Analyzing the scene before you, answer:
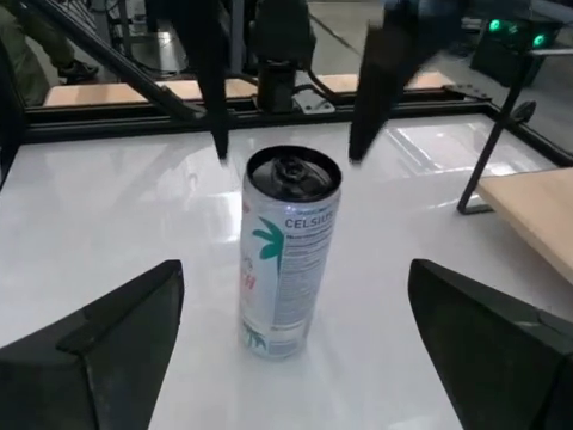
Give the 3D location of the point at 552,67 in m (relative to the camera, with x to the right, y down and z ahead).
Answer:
(2.101, -1.169, 3.169)

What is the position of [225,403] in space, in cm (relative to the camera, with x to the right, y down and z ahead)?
(-4.3, 13.2, 26.9)

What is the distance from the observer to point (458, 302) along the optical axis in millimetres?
87

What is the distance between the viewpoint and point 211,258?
37.2 cm

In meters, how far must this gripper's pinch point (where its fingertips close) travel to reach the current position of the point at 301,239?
0.109

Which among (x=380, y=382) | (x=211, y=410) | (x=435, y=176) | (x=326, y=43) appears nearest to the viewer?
(x=211, y=410)

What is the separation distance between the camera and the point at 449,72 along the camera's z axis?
10.381 feet

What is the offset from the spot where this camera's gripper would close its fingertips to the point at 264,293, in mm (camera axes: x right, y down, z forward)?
(-18, 32, 140)

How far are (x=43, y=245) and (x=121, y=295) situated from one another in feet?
1.147

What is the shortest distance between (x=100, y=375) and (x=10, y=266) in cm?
35.9

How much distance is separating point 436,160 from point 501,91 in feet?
9.743

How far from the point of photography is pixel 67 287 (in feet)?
1.079

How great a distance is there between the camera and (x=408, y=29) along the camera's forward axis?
0.181 m

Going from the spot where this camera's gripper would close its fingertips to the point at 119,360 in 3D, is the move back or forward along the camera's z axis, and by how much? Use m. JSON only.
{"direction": "back", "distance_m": 0.043}

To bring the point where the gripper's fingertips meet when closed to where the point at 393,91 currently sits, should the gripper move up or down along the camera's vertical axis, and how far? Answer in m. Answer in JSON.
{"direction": "up", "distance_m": 0.079}

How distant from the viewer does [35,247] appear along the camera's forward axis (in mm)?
360

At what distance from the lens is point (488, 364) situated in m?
0.078

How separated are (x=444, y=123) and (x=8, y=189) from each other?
0.627 meters

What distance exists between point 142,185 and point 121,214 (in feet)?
0.180

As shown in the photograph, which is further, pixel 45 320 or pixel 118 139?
pixel 118 139

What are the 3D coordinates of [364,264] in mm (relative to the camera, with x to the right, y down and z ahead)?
(76, 49, 386)

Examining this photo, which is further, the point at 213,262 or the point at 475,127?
the point at 475,127

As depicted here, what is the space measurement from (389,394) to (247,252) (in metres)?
0.155

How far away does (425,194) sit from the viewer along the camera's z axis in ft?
1.597

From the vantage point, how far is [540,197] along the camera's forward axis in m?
0.414

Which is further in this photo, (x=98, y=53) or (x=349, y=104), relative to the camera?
(x=349, y=104)

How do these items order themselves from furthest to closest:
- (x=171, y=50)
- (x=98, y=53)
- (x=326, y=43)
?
(x=326, y=43)
(x=171, y=50)
(x=98, y=53)
